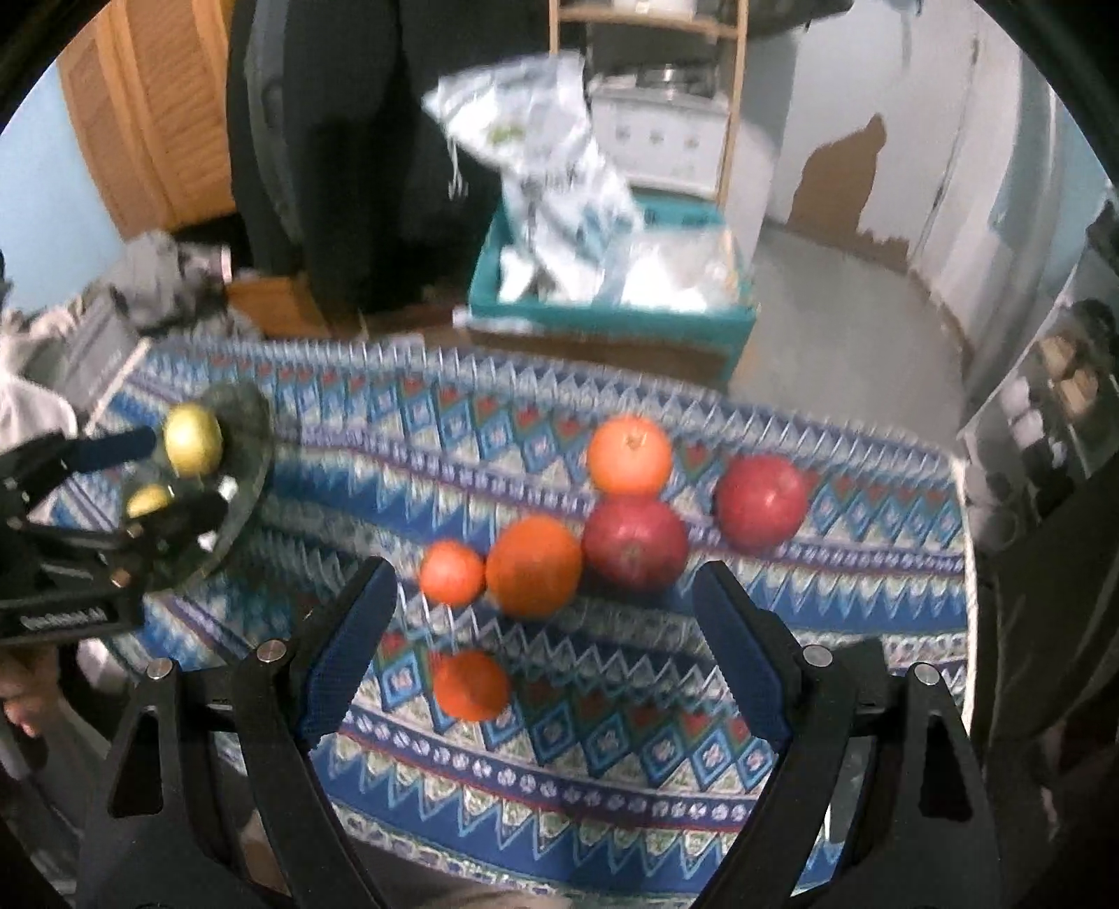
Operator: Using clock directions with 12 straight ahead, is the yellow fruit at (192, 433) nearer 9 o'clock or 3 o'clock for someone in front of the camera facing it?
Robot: 3 o'clock
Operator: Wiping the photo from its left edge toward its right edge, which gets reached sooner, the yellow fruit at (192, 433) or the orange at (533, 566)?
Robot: the yellow fruit
